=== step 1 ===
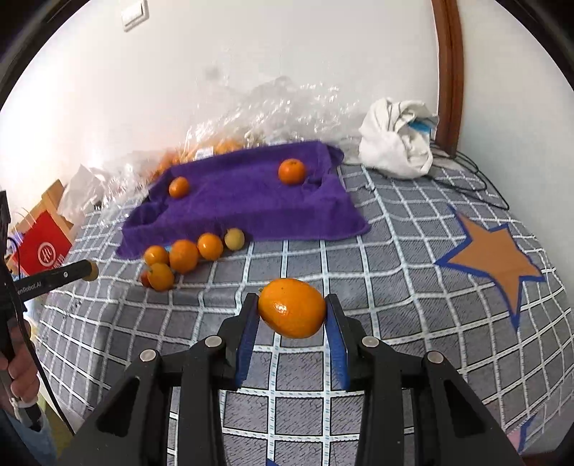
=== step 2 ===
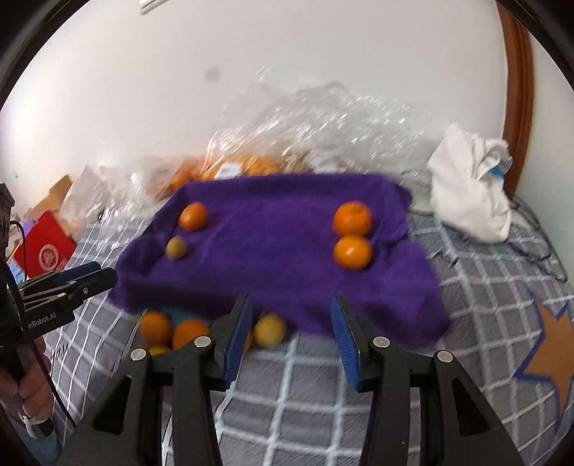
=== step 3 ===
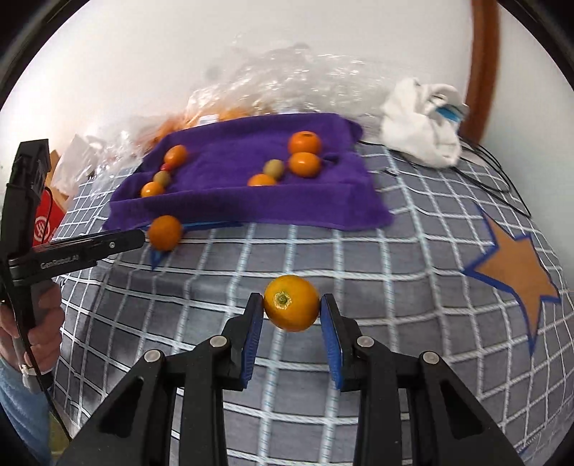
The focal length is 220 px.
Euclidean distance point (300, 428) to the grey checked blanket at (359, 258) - 0.14 metres.
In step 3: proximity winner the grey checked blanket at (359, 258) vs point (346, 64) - The grey checked blanket at (359, 258).
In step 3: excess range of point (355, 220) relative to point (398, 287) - 0.04 metres.
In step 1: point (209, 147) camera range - 0.46 metres.
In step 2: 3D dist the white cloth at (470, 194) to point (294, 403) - 0.28 metres.
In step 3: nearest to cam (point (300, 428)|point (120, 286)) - Point (300, 428).
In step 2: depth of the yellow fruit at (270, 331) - 0.16 metres.
